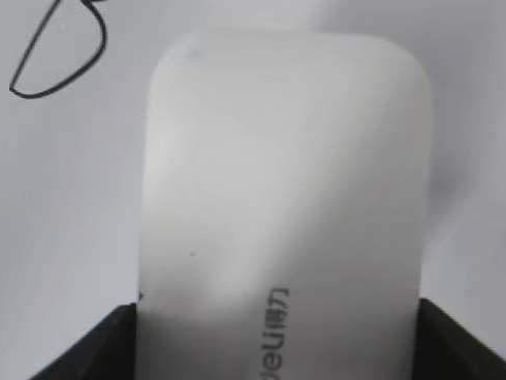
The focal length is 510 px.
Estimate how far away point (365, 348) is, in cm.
10.6
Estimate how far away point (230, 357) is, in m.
0.106
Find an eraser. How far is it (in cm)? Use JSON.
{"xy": [284, 238], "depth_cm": 10.4}
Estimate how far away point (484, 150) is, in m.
0.259
